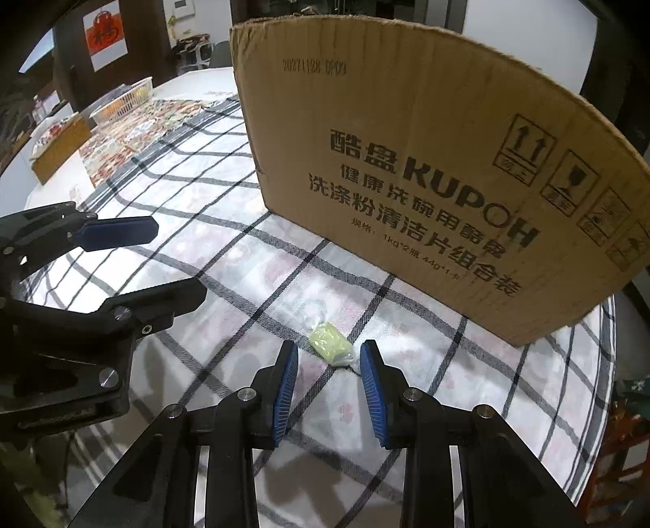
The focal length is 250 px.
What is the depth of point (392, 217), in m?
0.127
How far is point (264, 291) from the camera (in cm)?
16.8
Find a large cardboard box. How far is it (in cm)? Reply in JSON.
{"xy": [414, 145], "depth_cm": 8.5}
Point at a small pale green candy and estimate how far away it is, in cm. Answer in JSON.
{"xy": [328, 341], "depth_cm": 14.1}
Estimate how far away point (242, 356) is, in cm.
14.5
